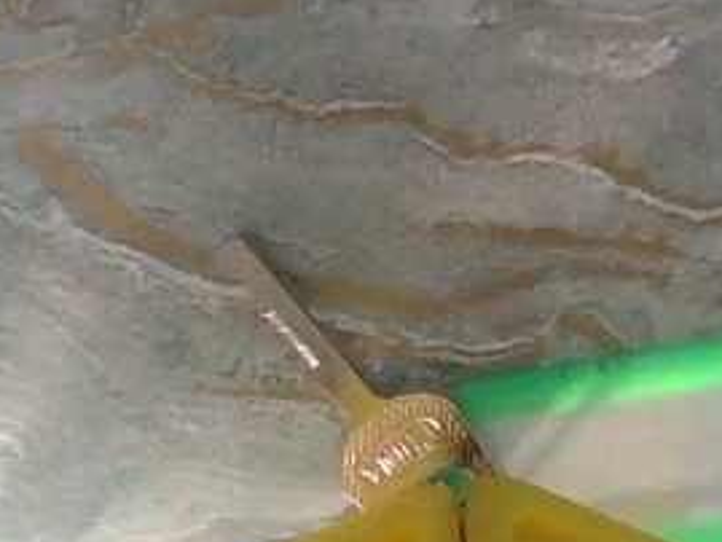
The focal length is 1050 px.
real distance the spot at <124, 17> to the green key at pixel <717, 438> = 6.7 cm
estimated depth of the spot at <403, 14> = 9.0 cm
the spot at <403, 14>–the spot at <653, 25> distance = 2.2 cm
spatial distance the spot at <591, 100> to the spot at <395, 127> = 1.8 cm
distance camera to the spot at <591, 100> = 9.1 cm
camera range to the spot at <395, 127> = 9.4 cm
